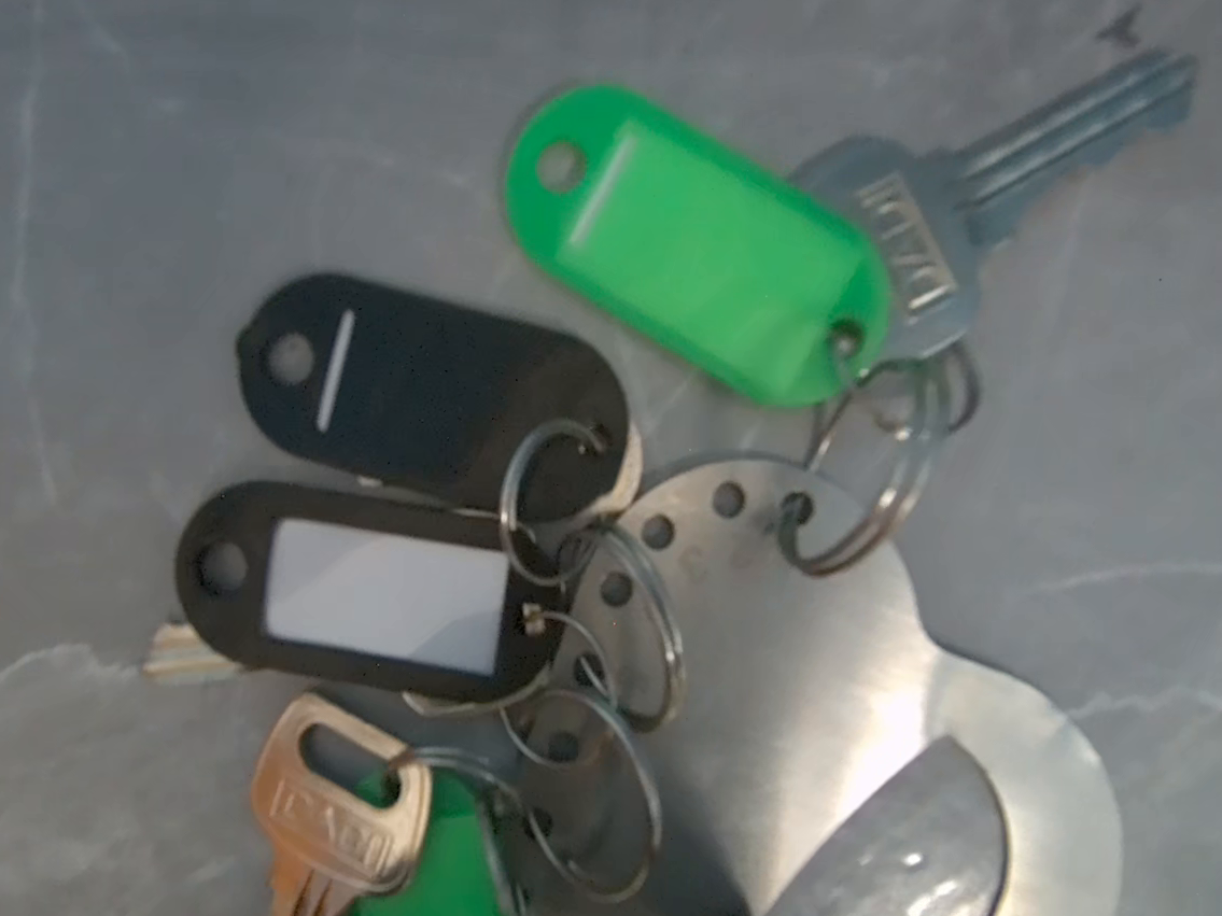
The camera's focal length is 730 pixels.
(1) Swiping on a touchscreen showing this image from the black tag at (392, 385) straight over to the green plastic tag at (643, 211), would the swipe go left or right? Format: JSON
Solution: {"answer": "right"}
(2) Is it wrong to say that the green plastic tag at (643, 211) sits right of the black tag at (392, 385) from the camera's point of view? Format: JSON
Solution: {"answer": "no"}
